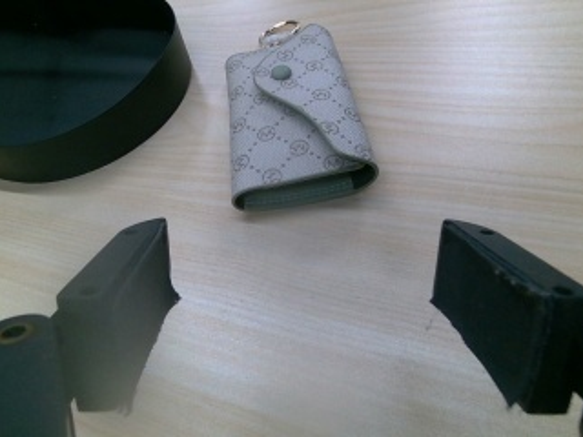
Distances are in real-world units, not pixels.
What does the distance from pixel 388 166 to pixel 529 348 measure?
129mm

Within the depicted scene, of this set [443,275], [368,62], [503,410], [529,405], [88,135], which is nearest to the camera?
[529,405]

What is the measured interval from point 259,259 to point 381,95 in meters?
0.116

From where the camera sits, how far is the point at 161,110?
0.731 ft

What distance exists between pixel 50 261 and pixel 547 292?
0.647 ft

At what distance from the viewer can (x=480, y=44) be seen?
231 mm

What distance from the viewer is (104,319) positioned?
0.215 feet

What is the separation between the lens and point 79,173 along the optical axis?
0.701 feet

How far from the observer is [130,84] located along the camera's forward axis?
252mm

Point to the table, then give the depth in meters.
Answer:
(445, 110), 0.207 meters

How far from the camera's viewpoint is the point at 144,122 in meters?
0.216

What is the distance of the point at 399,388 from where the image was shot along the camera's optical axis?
0.138 meters

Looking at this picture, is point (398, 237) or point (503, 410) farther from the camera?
point (398, 237)

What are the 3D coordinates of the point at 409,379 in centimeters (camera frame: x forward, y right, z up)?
(13.9, 4.0, -5.6)

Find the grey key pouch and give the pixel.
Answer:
(299, 117)

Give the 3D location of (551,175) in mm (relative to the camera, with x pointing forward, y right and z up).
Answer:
(177, 112, 19)

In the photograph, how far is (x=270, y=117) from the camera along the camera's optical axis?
0.187m

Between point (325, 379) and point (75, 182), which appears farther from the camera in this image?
point (75, 182)

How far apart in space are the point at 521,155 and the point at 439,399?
0.381 feet
